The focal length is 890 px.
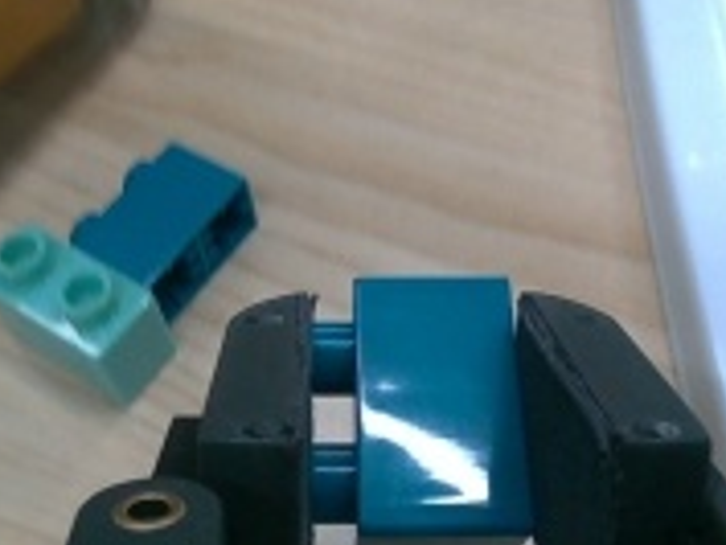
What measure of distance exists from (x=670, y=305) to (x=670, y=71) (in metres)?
0.054

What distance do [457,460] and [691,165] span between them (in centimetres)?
10.7

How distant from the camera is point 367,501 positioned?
0.285 feet

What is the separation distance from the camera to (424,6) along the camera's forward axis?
221 millimetres

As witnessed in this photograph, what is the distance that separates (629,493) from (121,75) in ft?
0.572

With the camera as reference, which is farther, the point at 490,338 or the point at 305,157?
the point at 305,157

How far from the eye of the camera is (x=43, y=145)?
7.93 inches

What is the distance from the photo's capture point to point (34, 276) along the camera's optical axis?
6.08 inches

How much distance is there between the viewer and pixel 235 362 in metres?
0.087

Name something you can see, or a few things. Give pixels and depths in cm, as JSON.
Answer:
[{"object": "teal plastic brick", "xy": [428, 415], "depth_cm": 9.3}]

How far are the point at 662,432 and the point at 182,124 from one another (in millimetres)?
152

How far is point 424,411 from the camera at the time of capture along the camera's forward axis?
0.093m

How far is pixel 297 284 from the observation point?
0.578 feet

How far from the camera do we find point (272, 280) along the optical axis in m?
0.177

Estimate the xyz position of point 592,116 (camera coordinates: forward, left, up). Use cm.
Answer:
(19.7, -5.0, 3.4)

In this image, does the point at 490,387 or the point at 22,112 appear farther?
the point at 22,112

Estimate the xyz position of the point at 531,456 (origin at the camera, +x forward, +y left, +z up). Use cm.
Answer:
(9.0, -1.7, -1.9)

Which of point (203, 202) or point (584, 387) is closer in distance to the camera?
point (584, 387)
